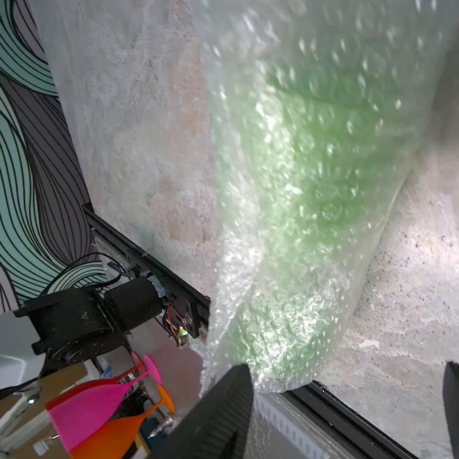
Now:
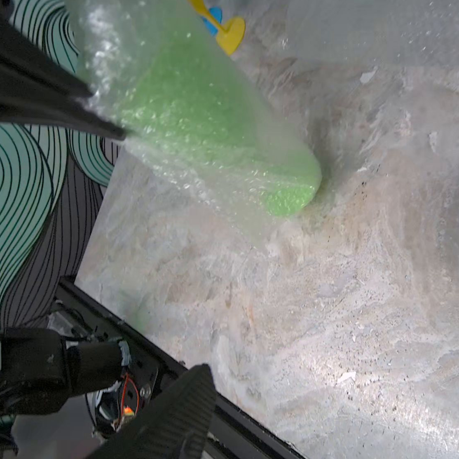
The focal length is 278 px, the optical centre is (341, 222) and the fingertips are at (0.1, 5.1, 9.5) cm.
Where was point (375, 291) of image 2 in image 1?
[395, 253]
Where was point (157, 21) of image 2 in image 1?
out of view
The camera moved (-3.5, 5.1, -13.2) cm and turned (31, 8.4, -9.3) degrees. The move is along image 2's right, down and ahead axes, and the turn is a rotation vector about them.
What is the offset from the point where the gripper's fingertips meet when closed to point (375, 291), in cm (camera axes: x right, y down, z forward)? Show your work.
Same point in image 1: (395, 253)
Lens distortion: small
Without the rotation = (395, 253) rotated by (-31, -8.4, 9.3) degrees = (340, 439)
Shift in y = 439 - 291 = 148 px
Pixels from centre = 439 - 222 = 217 px
Depth = (focal length * move down - pixels from centre * move ahead) / shift = (278 * 5.1 - 217 * (-13.2)) / 148 = (1417.8 - (-2864.4)) / 148 = 4282.2 / 148 = 28.9 cm
Right of the camera ~ 3.6 cm
Down from the camera ~ 6.6 cm
Offset = (right, down, depth) - fingertips = (3.6, 6.6, 28.9) - (0.1, 5.1, 9.5) = (3.5, 1.5, 19.4) cm
Between the fingers? no
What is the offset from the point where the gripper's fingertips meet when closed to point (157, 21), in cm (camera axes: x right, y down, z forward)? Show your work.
Same point in image 1: out of view, so can't triangulate
Estimated depth ~ 14.2 cm
Right of the camera ~ -9.4 cm
Down from the camera ~ -9.6 cm
Offset = (right, down, depth) - fingertips = (-9.4, -9.6, 14.2) - (0.1, 5.1, 9.5) = (-9.5, -14.7, 4.7) cm
Between the fingers? no
